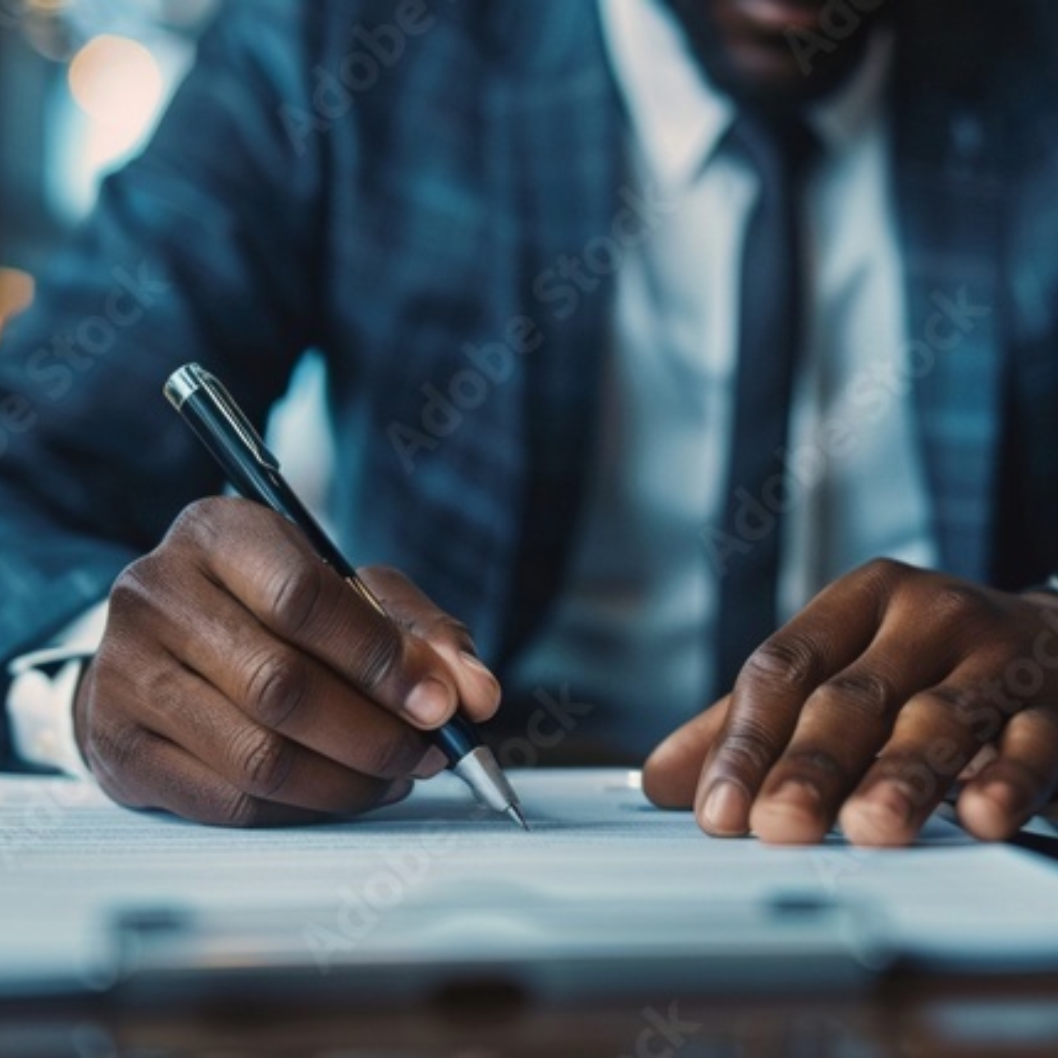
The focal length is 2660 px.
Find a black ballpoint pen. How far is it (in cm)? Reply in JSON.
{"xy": [279, 494], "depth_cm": 62.9}
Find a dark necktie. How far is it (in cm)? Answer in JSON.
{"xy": [763, 385], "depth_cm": 103.5}
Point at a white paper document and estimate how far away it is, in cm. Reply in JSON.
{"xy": [405, 898], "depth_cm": 47.3}
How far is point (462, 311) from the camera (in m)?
1.04
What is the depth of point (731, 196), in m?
1.09
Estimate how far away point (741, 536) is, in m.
1.06
